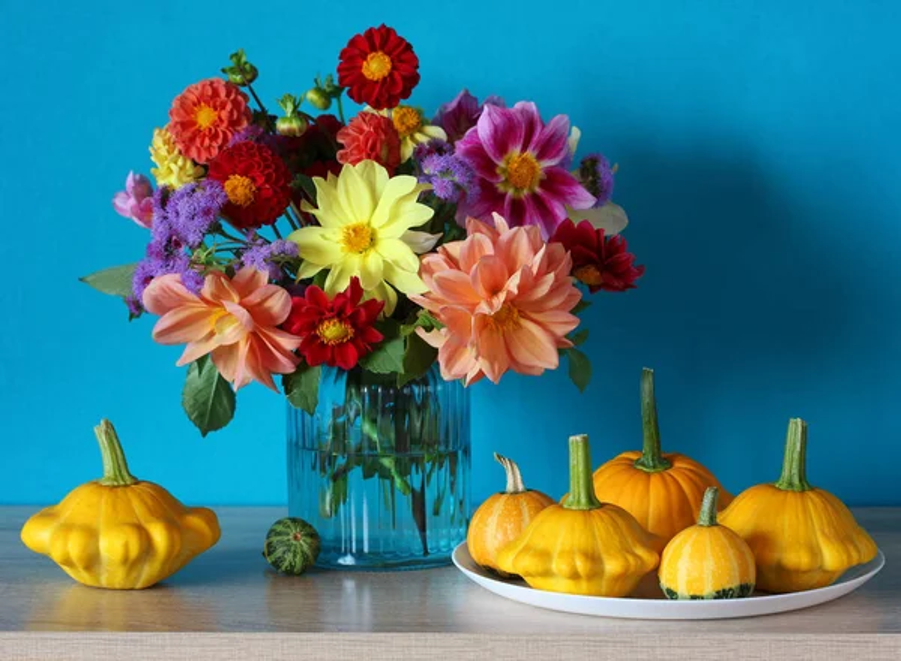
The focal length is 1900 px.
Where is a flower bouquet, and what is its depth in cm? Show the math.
Location: (367, 274)
Edges: (132, 175), (587, 368)
Apparent size = sqrt((587 - 132)**2 + (368 - 175)**2) = 494 px
Physical size ~ 32.4 cm
Depth = focal length * physical size / apparent size = 1900 * 32.4 / 494 = 124.6 cm
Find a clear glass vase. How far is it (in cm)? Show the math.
Location: (382, 469)
Edges: (377, 374), (386, 568)
Apparent size = sqrt((386 - 377)**2 + (568 - 374)**2) = 194 px
Physical size ~ 13.3 cm
Depth = focal length * physical size / apparent size = 1900 * 13.3 / 194 = 130.3 cm
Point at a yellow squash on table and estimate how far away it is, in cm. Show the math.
Location: (120, 528)
Edges: (26, 522), (218, 534)
Apparent size = sqrt((218 - 26)**2 + (534 - 522)**2) = 192 px
Physical size ~ 12.4 cm
Depth = focal length * physical size / apparent size = 1900 * 12.4 / 192 = 122.7 cm
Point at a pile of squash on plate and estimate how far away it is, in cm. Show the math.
Location: (668, 526)
Edges: (470, 523), (873, 541)
Apparent size = sqrt((873 - 470)**2 + (541 - 523)**2) = 403 px
Physical size ~ 25.0 cm
Depth = focal length * physical size / apparent size = 1900 * 25.0 / 403 = 117.9 cm
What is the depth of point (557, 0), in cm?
148.5
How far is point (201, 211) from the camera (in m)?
1.20
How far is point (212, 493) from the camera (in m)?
1.53
